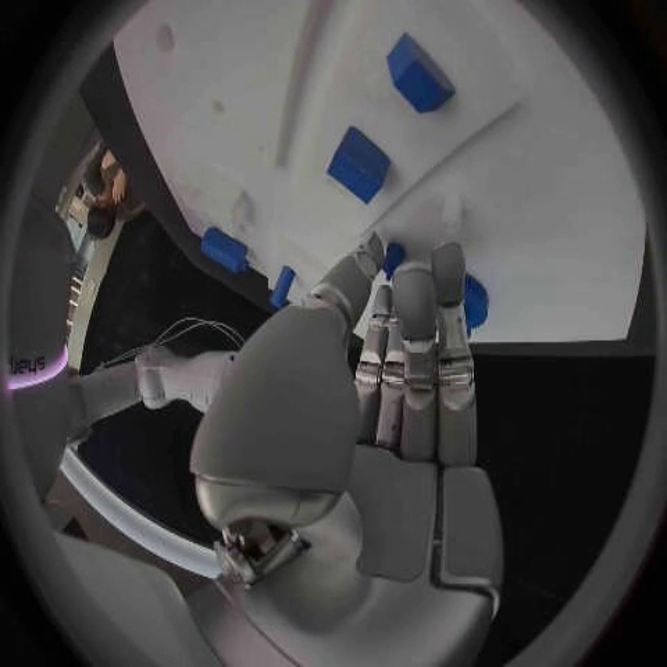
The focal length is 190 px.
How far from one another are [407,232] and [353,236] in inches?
1.52

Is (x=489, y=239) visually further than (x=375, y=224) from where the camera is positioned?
No

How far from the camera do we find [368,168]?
6.2cm

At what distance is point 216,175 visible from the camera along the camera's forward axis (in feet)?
0.400

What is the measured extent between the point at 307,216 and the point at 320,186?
33mm

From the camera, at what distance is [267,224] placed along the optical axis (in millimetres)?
164

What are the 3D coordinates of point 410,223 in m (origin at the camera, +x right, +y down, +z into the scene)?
(0.045, -0.053, 0.099)

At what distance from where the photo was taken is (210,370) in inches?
12.21

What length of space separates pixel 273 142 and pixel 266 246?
13.1 cm

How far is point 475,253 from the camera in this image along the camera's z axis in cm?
9.0

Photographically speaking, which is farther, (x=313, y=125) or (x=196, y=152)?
(x=196, y=152)

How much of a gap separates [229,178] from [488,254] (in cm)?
19.5

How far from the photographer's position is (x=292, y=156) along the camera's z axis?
9.1 cm

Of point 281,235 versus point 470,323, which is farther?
point 281,235

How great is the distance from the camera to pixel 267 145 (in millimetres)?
82

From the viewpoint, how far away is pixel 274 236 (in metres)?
0.177

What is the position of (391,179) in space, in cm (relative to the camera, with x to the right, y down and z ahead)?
(2.7, -5.9, 7.6)

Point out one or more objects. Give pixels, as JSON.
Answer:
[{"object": "task board", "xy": [542, 182]}]
